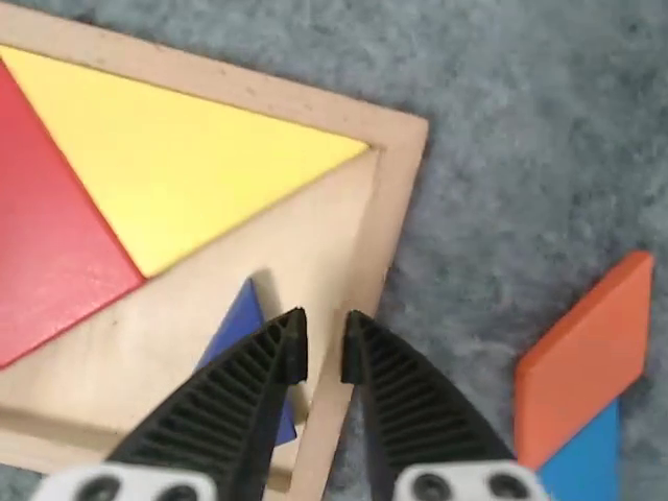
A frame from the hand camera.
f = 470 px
the spot at pixel (575, 215) depth (mm) = 138
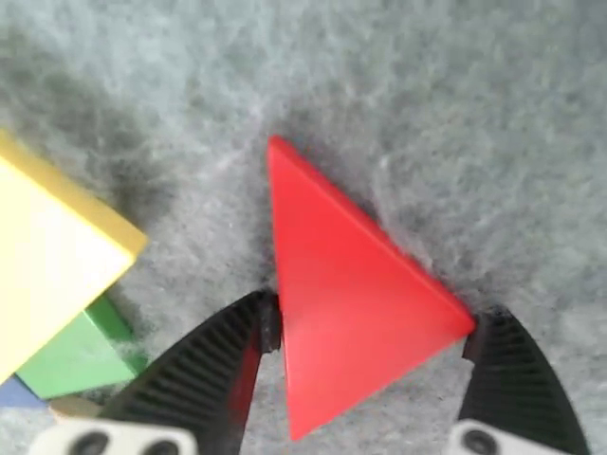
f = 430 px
the spot at pixel (91, 16) depth (mm) = 84
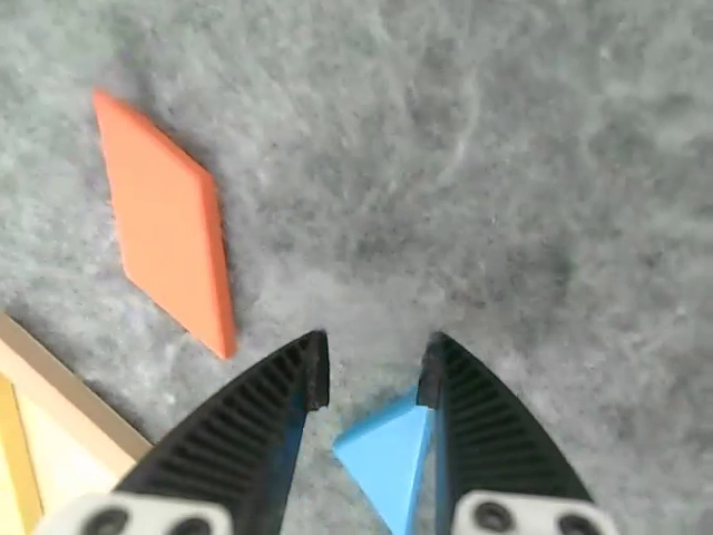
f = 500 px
the spot at pixel (369, 73) depth (mm) = 120
